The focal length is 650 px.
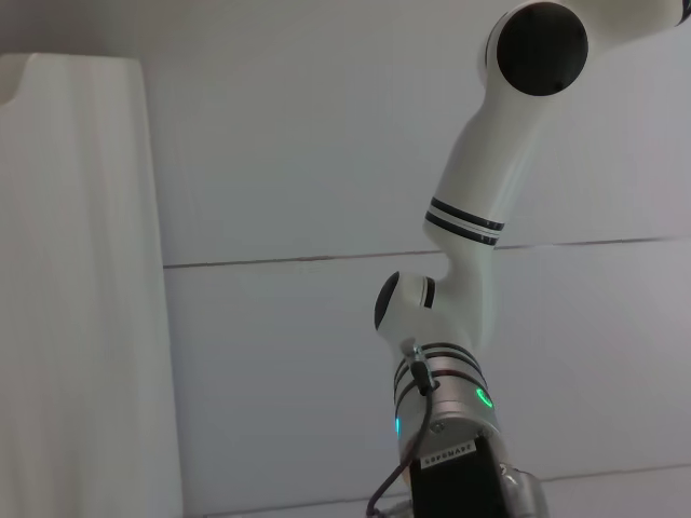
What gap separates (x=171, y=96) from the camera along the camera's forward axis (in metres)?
0.76

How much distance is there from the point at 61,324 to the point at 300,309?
477mm

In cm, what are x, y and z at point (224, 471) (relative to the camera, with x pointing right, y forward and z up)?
(-17.6, 90.0, -28.8)

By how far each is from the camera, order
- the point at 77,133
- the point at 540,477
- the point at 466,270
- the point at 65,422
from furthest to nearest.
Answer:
the point at 540,477 > the point at 466,270 > the point at 77,133 > the point at 65,422

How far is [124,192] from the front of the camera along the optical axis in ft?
1.92

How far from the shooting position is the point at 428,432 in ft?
1.31

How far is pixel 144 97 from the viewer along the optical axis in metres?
0.72

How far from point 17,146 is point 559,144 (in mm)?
668

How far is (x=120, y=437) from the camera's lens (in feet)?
1.76

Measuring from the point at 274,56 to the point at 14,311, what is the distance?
1.702ft

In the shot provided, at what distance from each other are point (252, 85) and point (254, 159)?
0.280 ft

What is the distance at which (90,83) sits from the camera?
486 millimetres

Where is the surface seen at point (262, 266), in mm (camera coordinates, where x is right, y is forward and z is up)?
(-114, 828, -7)

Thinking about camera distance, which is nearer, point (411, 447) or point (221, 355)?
point (411, 447)

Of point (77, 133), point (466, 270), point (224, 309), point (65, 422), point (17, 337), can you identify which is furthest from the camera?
point (224, 309)

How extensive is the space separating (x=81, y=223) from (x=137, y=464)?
26.8 cm

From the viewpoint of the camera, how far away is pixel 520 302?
2.905 ft

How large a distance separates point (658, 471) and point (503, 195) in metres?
0.71

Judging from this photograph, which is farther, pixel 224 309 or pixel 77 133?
pixel 224 309

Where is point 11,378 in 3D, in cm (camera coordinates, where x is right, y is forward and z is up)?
(-15.8, 30.6, -5.5)

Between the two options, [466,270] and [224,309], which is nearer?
[466,270]

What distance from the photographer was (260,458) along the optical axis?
90.2 centimetres

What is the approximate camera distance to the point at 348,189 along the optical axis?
0.81m
